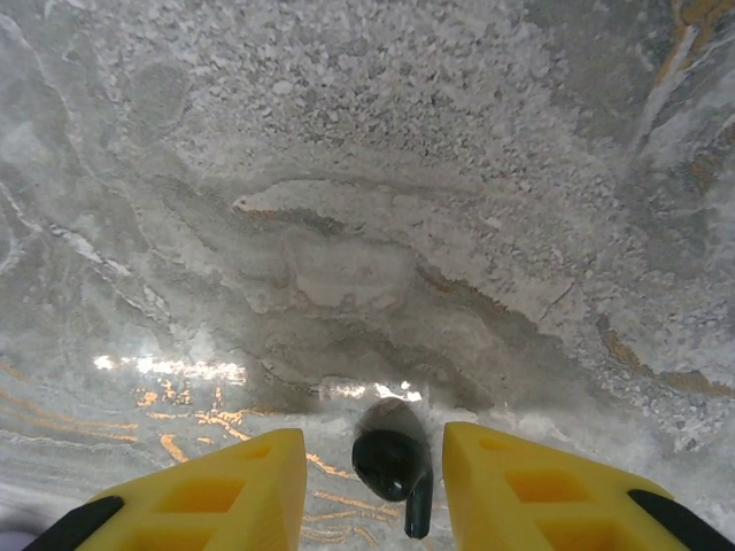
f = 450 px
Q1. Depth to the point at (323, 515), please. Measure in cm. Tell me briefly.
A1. The point at (323, 515) lies at roughly 11.4 centimetres from the camera.

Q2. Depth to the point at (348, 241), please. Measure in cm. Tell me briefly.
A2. The point at (348, 241) lies at roughly 9.2 centimetres from the camera.

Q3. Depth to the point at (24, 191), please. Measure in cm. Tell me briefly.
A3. The point at (24, 191) lies at roughly 8.9 centimetres from the camera.

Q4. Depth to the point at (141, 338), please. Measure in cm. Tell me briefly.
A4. The point at (141, 338) lies at roughly 9.9 centimetres from the camera.

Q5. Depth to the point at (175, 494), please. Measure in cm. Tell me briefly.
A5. The point at (175, 494) lies at roughly 6.7 centimetres from the camera.

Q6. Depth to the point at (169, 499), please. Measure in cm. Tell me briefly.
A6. The point at (169, 499) lies at roughly 6.5 centimetres from the camera.

